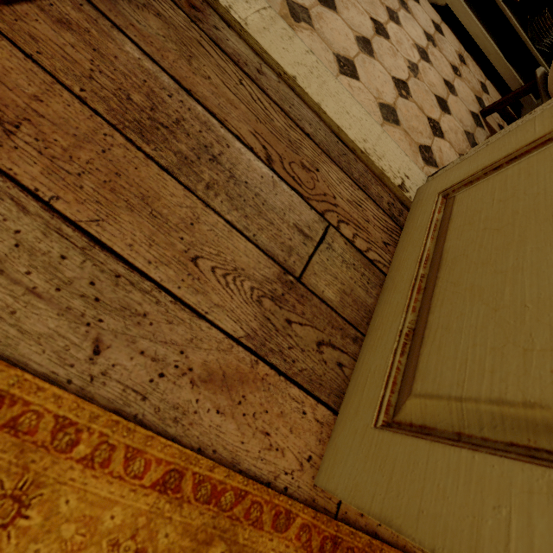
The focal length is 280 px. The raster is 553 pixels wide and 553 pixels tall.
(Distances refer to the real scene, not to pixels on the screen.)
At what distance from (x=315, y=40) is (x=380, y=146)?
539 mm

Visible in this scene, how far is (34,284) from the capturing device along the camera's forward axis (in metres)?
0.49

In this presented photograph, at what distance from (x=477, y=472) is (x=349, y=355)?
1.32 ft

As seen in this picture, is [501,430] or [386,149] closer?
[501,430]

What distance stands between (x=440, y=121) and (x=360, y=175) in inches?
35.9

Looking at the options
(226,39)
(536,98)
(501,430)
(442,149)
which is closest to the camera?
(501,430)

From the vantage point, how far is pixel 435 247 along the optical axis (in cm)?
83

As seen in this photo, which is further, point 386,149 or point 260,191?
point 386,149

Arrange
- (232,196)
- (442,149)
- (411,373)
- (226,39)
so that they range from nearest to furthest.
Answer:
(411,373), (232,196), (226,39), (442,149)

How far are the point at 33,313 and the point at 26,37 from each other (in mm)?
615

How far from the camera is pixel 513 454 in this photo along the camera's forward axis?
0.38m

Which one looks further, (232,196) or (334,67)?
(334,67)

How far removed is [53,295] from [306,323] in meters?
0.55

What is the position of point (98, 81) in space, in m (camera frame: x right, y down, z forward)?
(-0.42, -0.46, 0.66)

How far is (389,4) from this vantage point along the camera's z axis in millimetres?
1674

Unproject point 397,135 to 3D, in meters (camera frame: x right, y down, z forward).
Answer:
(0.56, -0.65, 1.27)

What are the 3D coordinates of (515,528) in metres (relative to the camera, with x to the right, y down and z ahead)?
(0.28, 0.30, 0.33)

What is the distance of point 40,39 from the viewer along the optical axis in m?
0.62

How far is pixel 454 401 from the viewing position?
1.57ft

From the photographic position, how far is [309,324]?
2.45 ft

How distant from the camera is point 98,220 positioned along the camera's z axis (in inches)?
22.5

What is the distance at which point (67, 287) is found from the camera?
51cm

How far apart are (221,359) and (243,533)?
32cm
